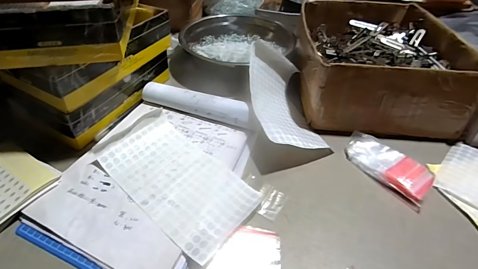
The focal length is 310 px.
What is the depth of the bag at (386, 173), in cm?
45.4
